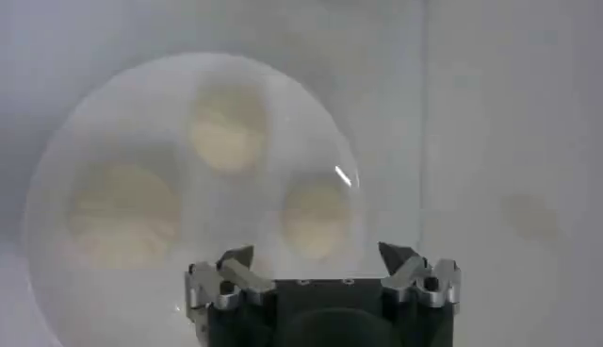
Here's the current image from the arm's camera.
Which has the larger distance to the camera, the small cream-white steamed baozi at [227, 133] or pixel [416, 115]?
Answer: Pixel [416, 115].
